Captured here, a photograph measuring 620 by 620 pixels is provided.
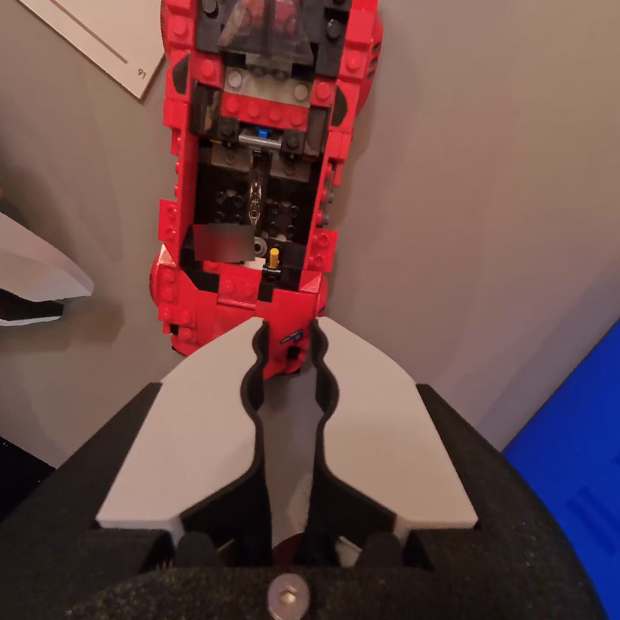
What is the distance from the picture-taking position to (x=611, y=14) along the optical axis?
0.15 metres

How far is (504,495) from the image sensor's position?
6.7 centimetres

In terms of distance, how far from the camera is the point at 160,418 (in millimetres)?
80

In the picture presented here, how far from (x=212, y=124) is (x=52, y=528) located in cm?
13.3

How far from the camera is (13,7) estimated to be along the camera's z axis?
0.482 ft

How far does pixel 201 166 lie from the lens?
0.15 meters

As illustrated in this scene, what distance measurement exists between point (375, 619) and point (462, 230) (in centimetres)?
15.3

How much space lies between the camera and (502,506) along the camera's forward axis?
0.06 metres

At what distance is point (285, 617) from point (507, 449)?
0.18 m

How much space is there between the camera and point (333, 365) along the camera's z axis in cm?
10.0

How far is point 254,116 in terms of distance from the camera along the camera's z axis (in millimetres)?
140

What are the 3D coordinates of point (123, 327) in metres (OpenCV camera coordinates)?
(-0.093, 0.010, 0.177)

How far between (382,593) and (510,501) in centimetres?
3.3

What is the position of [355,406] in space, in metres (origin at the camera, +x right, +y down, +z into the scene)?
(0.011, 0.024, 0.086)

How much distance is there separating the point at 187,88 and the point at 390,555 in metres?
0.14

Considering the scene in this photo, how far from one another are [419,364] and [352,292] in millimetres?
50

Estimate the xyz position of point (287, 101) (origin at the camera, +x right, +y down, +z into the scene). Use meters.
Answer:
(-0.009, -0.074, 0.141)

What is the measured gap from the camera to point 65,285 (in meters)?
0.14
